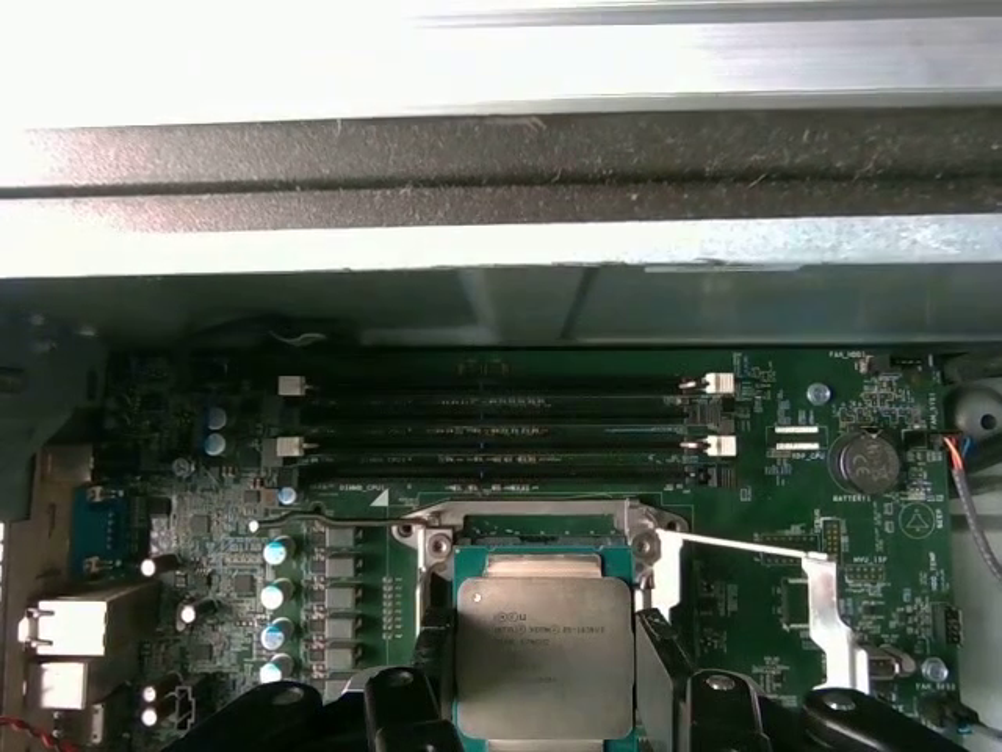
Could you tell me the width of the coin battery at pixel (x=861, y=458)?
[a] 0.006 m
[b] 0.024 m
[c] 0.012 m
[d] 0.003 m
[b] 0.024 m
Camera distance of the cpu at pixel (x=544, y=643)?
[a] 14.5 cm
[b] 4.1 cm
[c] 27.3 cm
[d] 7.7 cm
[a] 14.5 cm
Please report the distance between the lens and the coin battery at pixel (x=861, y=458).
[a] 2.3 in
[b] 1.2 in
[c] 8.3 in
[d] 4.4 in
[c] 8.3 in
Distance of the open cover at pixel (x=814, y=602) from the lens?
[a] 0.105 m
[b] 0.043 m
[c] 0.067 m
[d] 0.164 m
[d] 0.164 m
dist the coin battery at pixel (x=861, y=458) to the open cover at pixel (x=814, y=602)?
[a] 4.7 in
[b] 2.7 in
[b] 2.7 in
